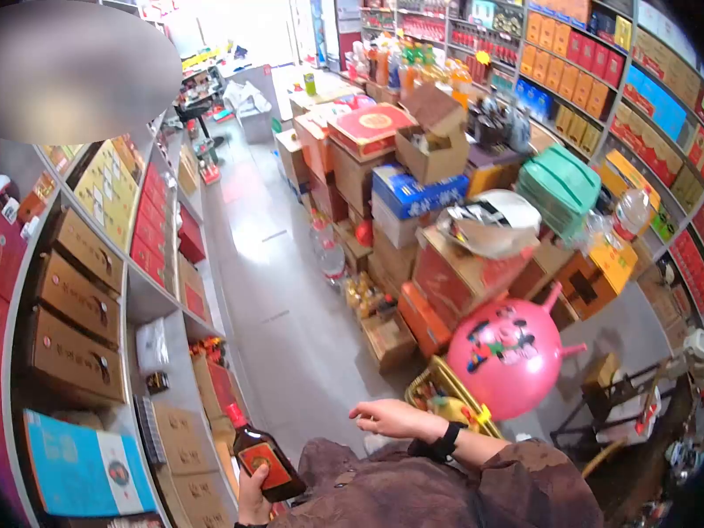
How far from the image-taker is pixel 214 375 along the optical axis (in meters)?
1.03

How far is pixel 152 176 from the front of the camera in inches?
44.21

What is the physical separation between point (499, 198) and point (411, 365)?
3.064 feet

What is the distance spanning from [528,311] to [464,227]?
1.087ft

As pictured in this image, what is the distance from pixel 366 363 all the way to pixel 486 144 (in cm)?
125.9

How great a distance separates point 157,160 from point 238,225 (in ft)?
3.24

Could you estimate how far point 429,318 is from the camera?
3.387 ft

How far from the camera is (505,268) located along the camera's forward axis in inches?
28.91

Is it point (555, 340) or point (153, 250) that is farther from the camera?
point (153, 250)

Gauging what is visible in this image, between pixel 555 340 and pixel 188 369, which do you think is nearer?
pixel 555 340

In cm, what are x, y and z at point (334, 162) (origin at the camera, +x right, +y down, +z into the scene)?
(-7.9, -46.1, 116.6)

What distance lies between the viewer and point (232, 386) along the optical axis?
3.760ft

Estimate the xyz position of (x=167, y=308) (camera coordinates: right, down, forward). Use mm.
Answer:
(-746, 180, 900)

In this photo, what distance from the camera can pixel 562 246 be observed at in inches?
35.10

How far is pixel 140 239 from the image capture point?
2.742 ft

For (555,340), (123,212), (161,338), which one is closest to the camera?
(555,340)

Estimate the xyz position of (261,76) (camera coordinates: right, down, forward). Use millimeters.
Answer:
(-976, -2076, 2334)

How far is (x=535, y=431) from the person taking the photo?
3.777 ft

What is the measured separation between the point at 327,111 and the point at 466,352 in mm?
1167

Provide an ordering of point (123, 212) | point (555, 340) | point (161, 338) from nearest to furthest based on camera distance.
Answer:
point (555, 340) → point (123, 212) → point (161, 338)

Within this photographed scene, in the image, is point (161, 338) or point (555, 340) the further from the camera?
point (161, 338)

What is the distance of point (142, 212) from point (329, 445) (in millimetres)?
1179

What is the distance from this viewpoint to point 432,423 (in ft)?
1.17
